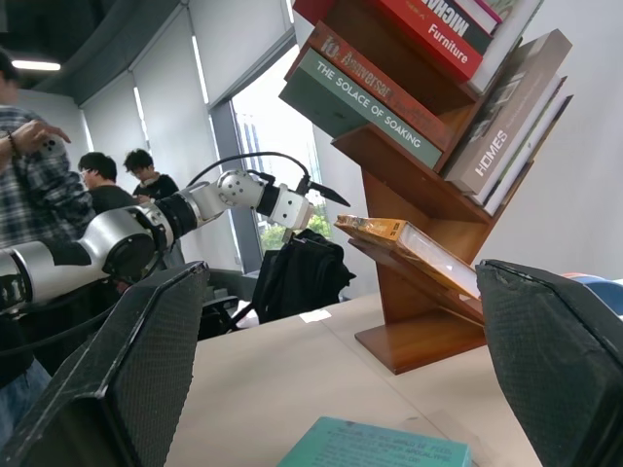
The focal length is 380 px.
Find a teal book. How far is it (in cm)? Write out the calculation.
Pixel: (334, 443)
Edges: (298, 442), (455, 442)
Size in pixels = 455 - 298 = 157 px
Real size ≈ 14.2 cm
Depth = focal length · real size / size in pixels = 380 · 14.2 / 157 = 34.4 cm
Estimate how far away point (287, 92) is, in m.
0.517
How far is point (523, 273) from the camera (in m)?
0.081
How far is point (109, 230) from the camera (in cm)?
42.9
